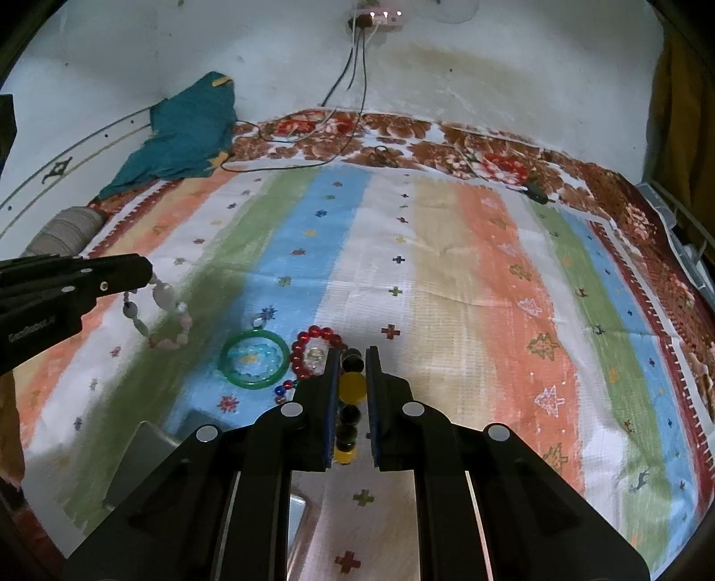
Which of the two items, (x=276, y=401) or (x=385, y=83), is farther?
(x=385, y=83)

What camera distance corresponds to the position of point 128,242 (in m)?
0.420

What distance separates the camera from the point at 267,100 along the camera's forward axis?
0.812 metres

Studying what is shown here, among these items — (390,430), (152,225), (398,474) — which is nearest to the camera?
(390,430)

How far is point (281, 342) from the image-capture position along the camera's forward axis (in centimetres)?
28.6

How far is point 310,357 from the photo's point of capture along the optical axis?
27.3 cm

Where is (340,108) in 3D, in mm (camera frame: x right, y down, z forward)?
(-56, -647, 812)

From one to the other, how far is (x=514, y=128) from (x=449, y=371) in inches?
35.82

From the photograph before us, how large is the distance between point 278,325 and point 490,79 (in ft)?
3.140

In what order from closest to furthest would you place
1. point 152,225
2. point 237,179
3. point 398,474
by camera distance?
1. point 398,474
2. point 152,225
3. point 237,179

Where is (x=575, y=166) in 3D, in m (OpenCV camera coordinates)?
(0.756, -0.433, 0.650)

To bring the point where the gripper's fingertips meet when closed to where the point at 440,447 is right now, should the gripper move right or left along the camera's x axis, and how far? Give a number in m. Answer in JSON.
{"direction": "right", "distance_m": 0.020}

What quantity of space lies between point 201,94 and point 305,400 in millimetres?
1185

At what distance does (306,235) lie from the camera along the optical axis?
0.424 m

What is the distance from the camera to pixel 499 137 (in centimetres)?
73.1

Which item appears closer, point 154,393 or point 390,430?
point 390,430

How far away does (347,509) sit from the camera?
6.57 inches

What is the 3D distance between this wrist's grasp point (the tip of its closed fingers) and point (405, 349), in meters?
0.160

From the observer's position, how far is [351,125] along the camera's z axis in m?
0.797

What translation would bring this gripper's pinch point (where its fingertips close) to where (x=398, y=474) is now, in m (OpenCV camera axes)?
(0.034, 0.114, 0.060)

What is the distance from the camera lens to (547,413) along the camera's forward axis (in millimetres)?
219

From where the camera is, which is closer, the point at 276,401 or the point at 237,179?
the point at 276,401

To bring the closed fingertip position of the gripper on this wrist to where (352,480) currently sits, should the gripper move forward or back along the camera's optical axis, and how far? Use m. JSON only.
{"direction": "forward", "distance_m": 0.058}

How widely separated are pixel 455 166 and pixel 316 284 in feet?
1.809

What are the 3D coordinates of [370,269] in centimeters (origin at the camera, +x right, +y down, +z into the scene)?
(1.8, -3.0, 36.4)

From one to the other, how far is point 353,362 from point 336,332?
0.588 ft

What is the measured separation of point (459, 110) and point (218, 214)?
0.807 metres
